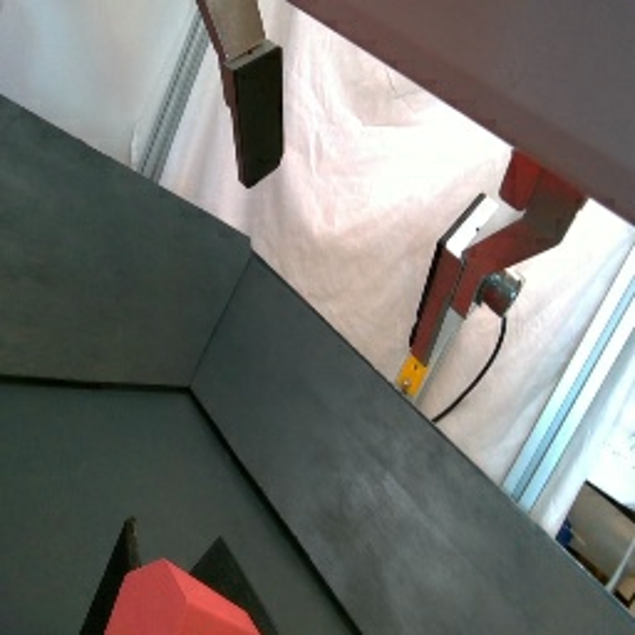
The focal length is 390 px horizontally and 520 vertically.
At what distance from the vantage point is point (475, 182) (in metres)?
0.582

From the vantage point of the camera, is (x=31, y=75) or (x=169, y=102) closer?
(x=31, y=75)

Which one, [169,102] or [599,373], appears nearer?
[599,373]

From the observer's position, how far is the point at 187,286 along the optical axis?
541 mm

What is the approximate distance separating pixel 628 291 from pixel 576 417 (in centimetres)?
13.5

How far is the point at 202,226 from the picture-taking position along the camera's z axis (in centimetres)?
58.0

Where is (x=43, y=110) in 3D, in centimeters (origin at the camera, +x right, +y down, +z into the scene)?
(-57.3, -33.9, 82.6)

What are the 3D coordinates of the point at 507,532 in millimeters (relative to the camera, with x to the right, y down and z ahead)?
(214, 173, 419)

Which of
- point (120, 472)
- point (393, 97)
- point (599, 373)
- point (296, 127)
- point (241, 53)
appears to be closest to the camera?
point (241, 53)

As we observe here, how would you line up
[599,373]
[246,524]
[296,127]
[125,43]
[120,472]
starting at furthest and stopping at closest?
1. [125,43]
2. [296,127]
3. [599,373]
4. [246,524]
5. [120,472]

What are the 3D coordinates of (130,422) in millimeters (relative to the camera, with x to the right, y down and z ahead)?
(-193, 83, 414)

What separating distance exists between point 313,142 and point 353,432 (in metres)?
0.444

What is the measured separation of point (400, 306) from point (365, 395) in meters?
0.157

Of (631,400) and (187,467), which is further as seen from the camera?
(631,400)

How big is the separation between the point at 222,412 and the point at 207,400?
1.05 inches

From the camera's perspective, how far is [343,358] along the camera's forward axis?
1.791 ft

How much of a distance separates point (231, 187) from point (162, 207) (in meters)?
0.334

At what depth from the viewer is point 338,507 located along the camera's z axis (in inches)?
17.08

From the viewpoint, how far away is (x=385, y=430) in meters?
0.486

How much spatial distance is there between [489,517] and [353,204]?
0.418 meters

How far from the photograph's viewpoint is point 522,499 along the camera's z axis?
1.570ft

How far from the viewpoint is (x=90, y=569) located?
27.4 cm

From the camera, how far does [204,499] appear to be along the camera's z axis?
1.299ft
